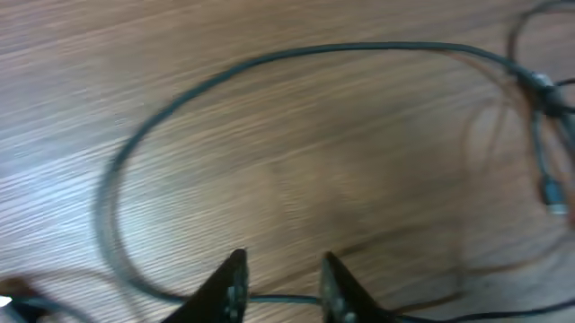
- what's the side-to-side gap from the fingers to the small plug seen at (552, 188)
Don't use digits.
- one hundred ninety-five millimetres right
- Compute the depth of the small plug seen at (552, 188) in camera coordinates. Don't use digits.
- two hundred twelve millimetres
